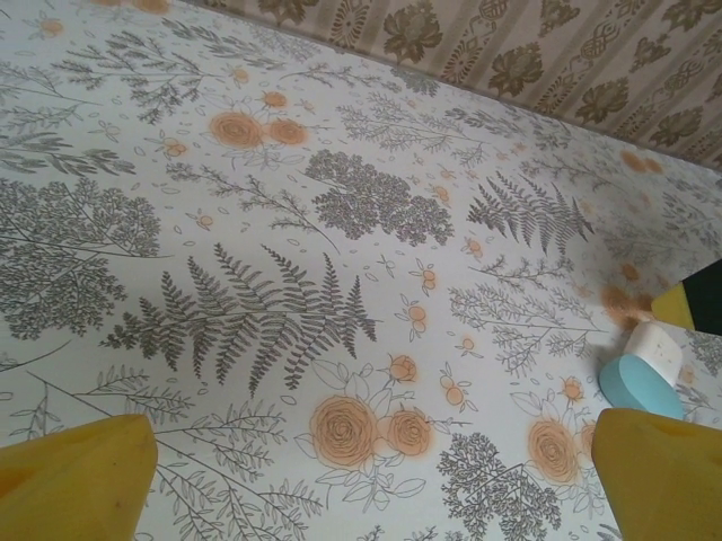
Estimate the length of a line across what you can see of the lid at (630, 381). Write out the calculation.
True size ≈ 5.5 cm
Edges: (599, 375), (673, 390)
Size in pixels = √((673 − 599)² + (390 − 375)²) = 76 px
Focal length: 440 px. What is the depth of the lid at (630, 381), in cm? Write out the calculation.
Distance from the camera = focal length × true size ÷ size in pixels = 440 × 5.5 ÷ 76 = 31.8 cm
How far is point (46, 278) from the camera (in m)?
0.236
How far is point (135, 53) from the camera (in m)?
0.349
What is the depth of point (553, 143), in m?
0.515
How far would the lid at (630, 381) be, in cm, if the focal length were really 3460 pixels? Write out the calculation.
Distance from the camera = focal length × true size ÷ size in pixels = 3460 × 5.5 ÷ 76 = 250.4 cm
